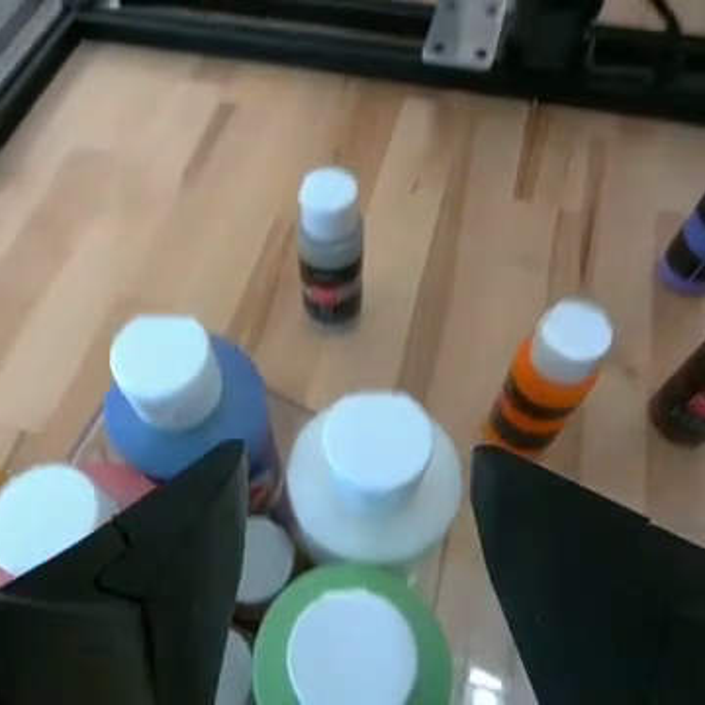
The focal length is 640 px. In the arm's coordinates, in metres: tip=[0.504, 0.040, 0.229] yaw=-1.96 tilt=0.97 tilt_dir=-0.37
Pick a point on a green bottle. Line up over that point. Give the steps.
Green bottle: pixel (347, 637)
Where the gripper would land: (352, 572)
Gap right in the image ≈ -0.002 m
Gap up in the image ≈ -0.019 m
Image right, in the arm's axes = (cos(yaw), sin(yaw)) = (cos(-1.96), sin(-1.96)) = (-0.379, -0.925)
Image up, in the arm's axes = (-sin(yaw), cos(yaw)) = (0.925, -0.379)
Move = gap right × image right + gap up × image up = -0.002 × (-0.379, -0.925) + (-0.019) × (0.925, -0.379) = (-0.017, 0.009) m
Goal = tip + move = (0.504, 0.040) + (-0.017, 0.009) = (0.487, 0.049) m
Length of the move = √((-0.017)² + 0.009²) = 0.019 m
Lined up before the move (within 0.02 m)? 0.019 < 0.02, so yes
